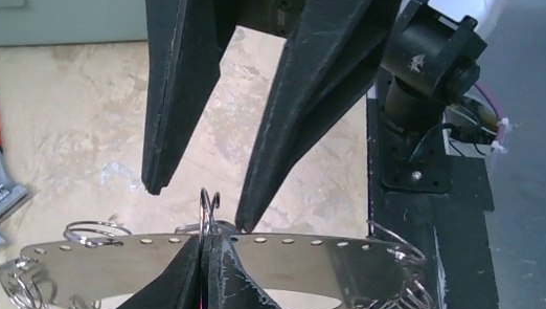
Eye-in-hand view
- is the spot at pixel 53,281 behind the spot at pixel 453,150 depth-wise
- no
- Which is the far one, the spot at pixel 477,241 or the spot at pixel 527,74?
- the spot at pixel 527,74
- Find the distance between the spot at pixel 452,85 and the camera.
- about 0.423 m
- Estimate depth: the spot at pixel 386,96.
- about 0.513 m
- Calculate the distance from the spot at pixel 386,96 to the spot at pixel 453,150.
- about 0.095 m
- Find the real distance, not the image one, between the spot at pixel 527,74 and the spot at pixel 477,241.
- about 0.258 m
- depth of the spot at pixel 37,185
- about 0.472 m
